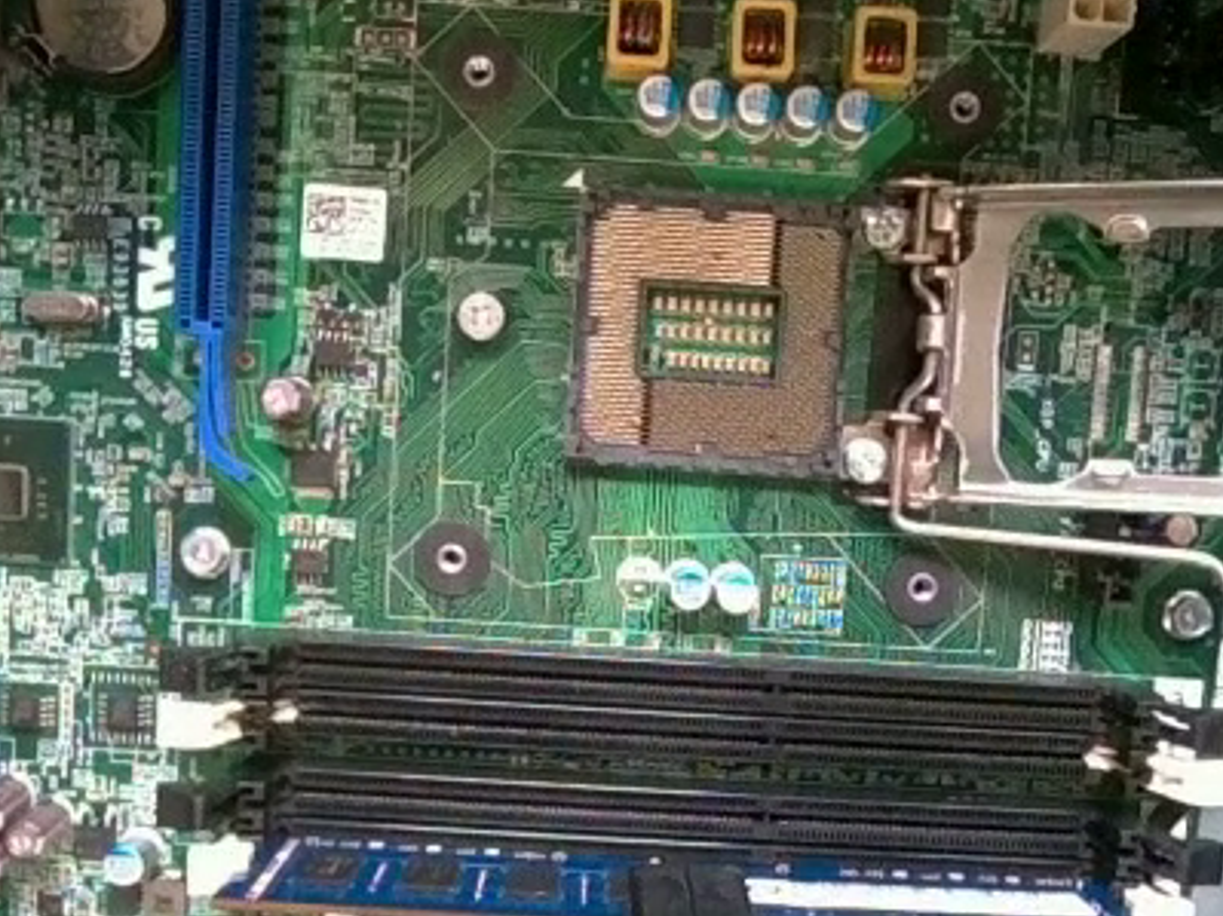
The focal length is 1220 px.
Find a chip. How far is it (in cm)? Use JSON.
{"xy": [1, 470], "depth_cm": 19.0}
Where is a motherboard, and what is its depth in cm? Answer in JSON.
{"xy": [295, 271], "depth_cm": 18.8}
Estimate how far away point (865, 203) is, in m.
0.187
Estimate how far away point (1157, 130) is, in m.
0.187
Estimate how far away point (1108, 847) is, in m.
0.190
